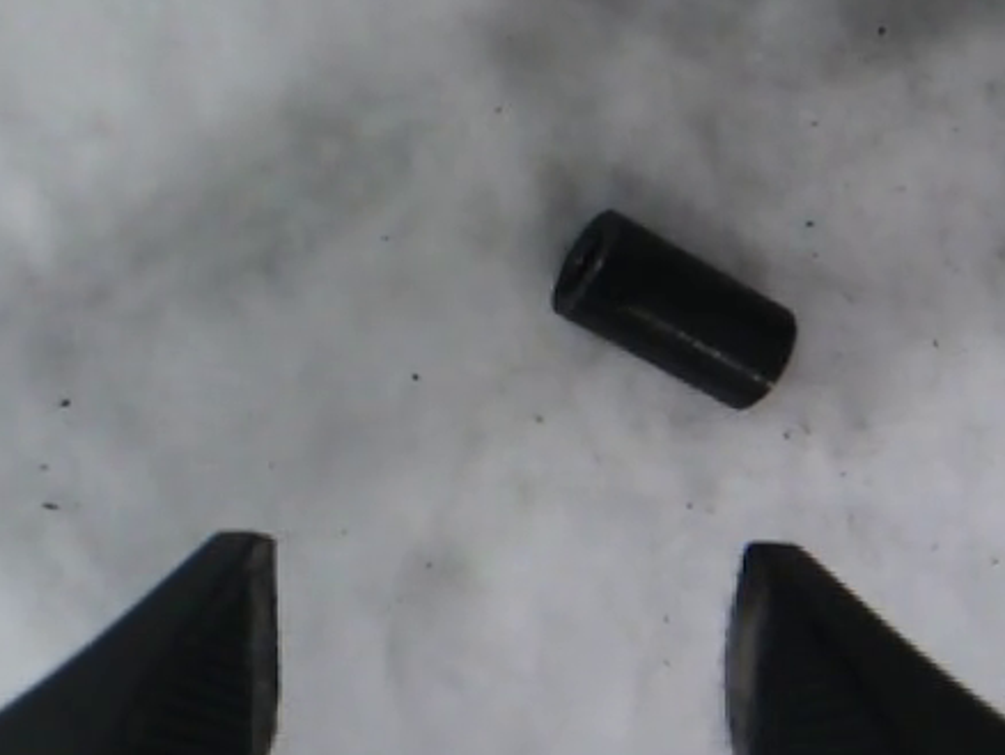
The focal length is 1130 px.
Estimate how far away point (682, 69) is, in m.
0.17
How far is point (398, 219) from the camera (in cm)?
16.8
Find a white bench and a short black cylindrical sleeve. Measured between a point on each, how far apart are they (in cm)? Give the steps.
White bench: pixel (106, 228), depth ≈ 16.3 cm
Short black cylindrical sleeve: pixel (673, 308), depth ≈ 16.1 cm
Difference across the image ≈ 8.2 cm
Depth difference = 16.3 − 16.1 = 0.2 cm
Total distance = √(difference across the image² + depth difference²) = √(8.2² + 0.2²) = 8.2 cm
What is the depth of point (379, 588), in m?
0.18
